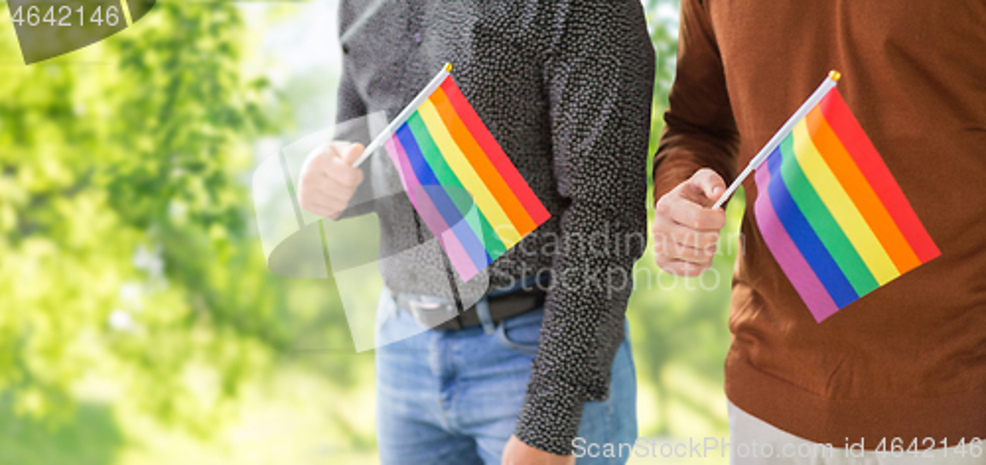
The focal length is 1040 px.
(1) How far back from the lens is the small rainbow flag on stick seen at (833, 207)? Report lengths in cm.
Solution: Around 113.7 centimeters.
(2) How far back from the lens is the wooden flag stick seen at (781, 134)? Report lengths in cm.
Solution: Around 112.8 centimeters.
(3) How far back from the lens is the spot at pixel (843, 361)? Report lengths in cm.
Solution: Around 118.7 centimeters.
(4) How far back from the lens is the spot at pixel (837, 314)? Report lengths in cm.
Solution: Around 119.2 centimeters.
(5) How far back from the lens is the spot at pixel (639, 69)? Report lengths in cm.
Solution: Around 123.0 centimeters.
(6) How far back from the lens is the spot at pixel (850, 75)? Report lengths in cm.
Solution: Around 113.9 centimeters.
